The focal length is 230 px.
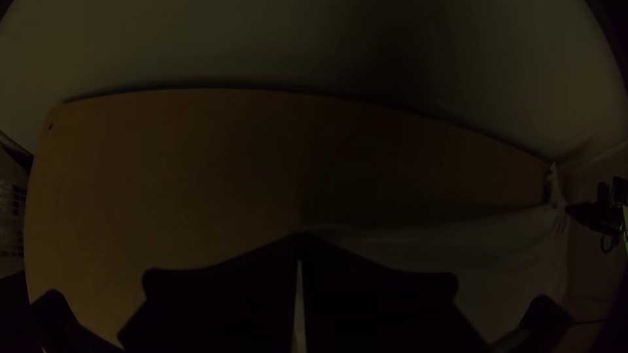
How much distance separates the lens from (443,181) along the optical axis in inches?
6.36

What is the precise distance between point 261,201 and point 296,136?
0.06 m

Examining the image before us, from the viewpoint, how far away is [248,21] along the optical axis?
0.12 meters

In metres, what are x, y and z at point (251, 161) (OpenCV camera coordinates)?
(-0.033, -0.012, 0.155)

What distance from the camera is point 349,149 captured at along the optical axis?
168 mm

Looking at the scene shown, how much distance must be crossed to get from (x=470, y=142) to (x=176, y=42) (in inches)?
11.63

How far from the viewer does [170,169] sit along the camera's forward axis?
0.14m

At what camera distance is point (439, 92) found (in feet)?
0.60

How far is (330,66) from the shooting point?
0.17 metres

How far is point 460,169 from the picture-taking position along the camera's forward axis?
0.591 ft

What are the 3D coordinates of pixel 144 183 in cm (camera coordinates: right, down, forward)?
(-11.2, 0.3, 13.6)

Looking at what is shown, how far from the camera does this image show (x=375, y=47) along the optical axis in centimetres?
14.4

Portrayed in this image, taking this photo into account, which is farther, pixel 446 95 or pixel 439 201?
pixel 446 95

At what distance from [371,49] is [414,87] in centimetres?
6.7

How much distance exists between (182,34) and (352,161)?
0.16 meters

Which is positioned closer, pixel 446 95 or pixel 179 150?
pixel 179 150

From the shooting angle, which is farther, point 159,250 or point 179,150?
point 179,150

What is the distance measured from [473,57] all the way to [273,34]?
16.8 centimetres

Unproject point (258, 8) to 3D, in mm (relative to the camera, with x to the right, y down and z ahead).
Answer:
(-26, -108, 112)

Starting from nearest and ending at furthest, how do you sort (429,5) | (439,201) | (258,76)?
1. (429,5)
2. (439,201)
3. (258,76)

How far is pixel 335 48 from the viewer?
147mm

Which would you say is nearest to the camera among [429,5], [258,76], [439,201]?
[429,5]

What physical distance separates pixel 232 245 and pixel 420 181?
0.473 feet
